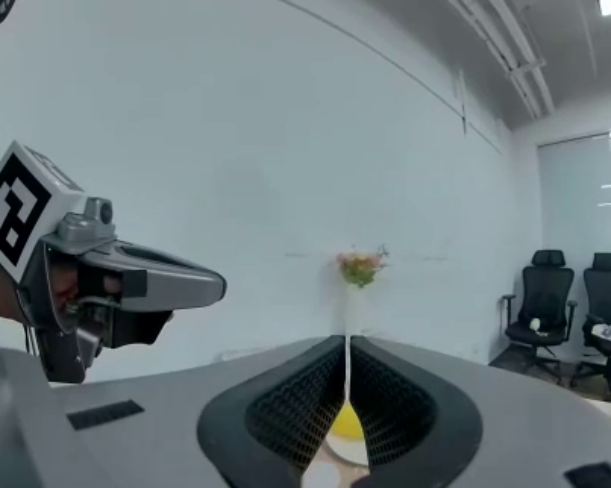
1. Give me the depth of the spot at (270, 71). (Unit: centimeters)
Estimated at 72.8 cm.
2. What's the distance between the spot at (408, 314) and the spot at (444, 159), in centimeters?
The distance is about 93.5 cm.
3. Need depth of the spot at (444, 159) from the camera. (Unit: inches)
I'd say 45.2 in.
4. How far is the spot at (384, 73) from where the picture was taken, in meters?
That's 0.940 m.
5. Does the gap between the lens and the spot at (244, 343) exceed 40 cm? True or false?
true
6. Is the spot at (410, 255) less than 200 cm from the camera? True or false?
true
